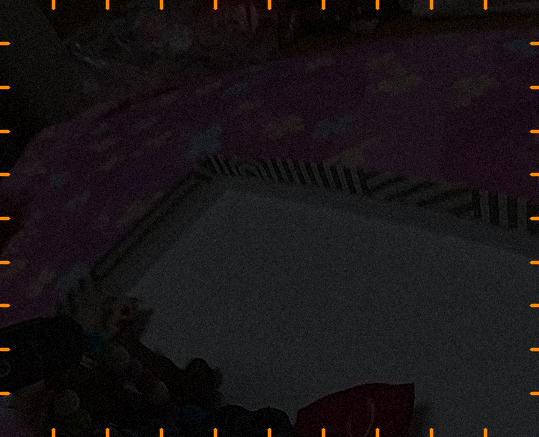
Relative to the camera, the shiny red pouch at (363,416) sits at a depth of 0.17 metres.
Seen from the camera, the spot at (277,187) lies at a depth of 0.35 metres.
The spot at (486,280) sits 0.23 metres from the camera.
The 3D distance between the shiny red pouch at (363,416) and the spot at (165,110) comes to 0.60 metres.
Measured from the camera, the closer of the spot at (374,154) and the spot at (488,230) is the spot at (488,230).
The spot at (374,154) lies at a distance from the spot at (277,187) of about 0.07 metres.
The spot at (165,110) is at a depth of 0.69 metres.
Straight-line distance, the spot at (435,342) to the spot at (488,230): 0.07 metres.
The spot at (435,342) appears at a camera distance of 0.21 metres.
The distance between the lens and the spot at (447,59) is 0.45 metres.
